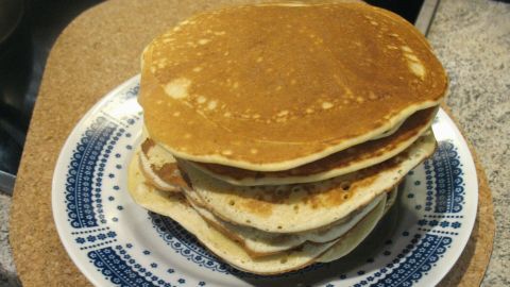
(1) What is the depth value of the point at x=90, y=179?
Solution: about 0.514 m
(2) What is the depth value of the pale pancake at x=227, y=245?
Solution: about 0.462 m
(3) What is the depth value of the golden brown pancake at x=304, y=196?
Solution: about 0.438 m
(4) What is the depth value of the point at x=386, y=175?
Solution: about 0.437 m
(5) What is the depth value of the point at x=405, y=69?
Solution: about 0.452 m
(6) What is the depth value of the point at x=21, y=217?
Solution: about 0.528 m
